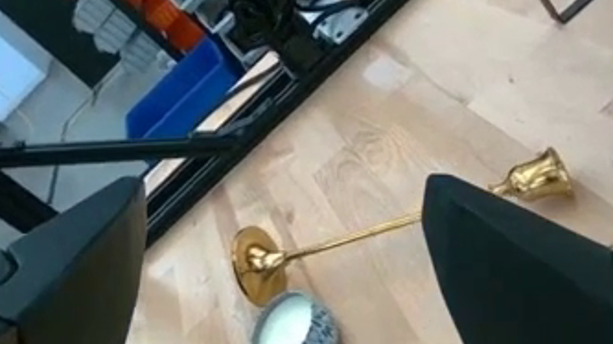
The gap from the gripper tips to the gold candle stick holder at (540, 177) is around 318 millimeters.
Straight-line range from the fingertips to the pale round candle at (289, 317): 350 millimeters.
